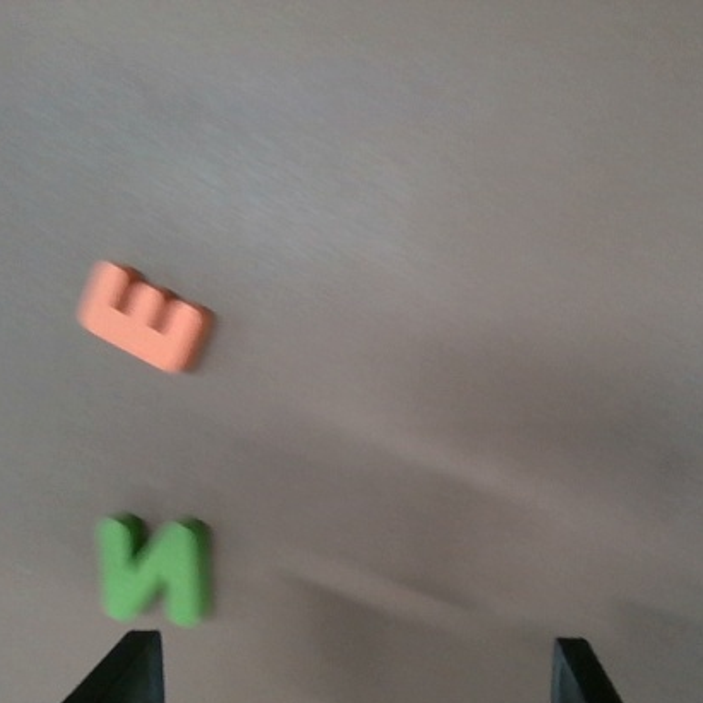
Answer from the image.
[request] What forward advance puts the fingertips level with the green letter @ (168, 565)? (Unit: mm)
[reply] 30mm.
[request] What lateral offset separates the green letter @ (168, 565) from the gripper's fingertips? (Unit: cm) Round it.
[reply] 6cm left.
